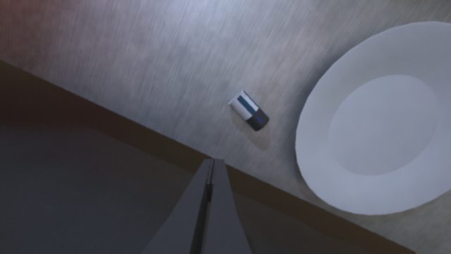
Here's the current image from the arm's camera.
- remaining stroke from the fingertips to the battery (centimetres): 9.6
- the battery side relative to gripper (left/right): right
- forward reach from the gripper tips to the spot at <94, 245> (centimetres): 0.8
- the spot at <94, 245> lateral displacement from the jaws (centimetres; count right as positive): -11.3
